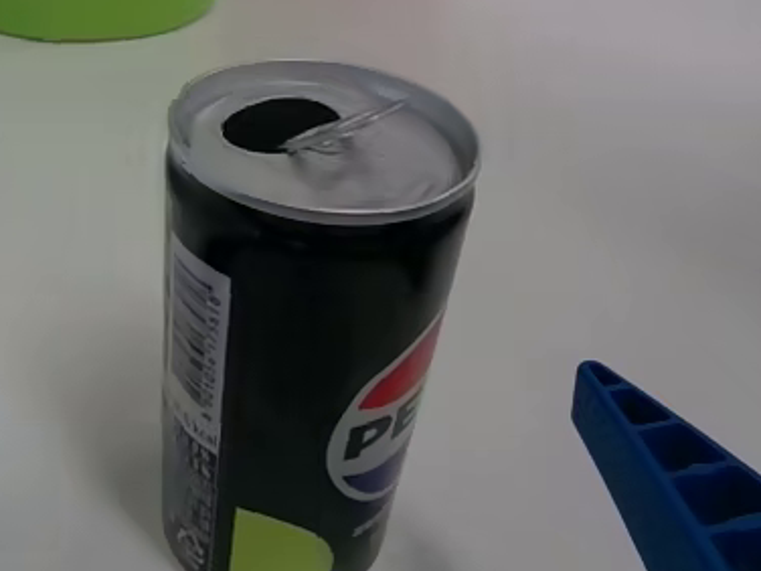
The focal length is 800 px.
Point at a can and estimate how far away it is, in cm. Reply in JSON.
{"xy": [312, 256], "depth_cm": 11.5}
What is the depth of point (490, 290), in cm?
26.1
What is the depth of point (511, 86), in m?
0.406
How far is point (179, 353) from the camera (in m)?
0.140
